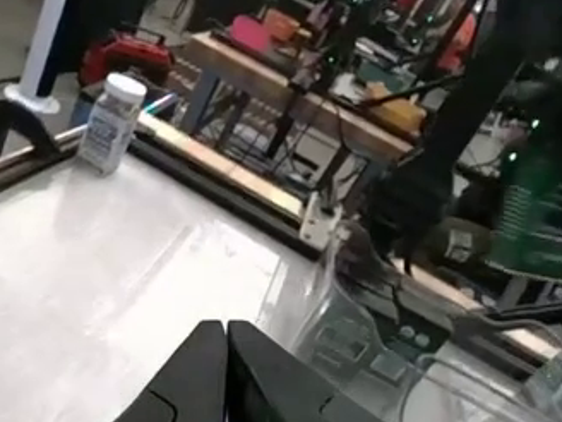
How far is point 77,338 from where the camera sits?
398mm

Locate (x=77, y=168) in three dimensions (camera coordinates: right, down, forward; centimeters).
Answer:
(-23.4, -4.9, 61.6)

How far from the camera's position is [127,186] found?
64.4cm

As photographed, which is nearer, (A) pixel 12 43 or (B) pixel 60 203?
(B) pixel 60 203

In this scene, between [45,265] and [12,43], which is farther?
[12,43]

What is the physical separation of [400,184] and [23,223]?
40.9 cm

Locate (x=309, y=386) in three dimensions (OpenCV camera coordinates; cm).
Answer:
(0.4, 2.4, 7.5)

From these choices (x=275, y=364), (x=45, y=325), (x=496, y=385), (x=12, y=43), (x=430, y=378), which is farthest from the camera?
(x=12, y=43)

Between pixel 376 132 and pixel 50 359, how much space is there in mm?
1482

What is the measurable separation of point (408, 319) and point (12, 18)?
404.1 centimetres

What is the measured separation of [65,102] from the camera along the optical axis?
2982 millimetres

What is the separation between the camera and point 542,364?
2.412 ft

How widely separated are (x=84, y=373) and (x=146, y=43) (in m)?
3.236

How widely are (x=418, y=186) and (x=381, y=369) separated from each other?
21.3 centimetres

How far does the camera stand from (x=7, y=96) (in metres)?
2.676

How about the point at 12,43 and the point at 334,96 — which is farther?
the point at 12,43

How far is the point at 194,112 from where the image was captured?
5.877 ft

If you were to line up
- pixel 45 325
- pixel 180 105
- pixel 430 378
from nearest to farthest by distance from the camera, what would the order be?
pixel 45 325 < pixel 430 378 < pixel 180 105

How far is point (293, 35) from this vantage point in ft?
7.107

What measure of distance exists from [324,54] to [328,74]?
0.180 meters

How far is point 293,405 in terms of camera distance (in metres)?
0.069

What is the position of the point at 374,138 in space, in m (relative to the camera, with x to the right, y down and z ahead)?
(0.263, -0.211, 1.731)

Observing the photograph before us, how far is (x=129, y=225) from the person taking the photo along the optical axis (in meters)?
0.572
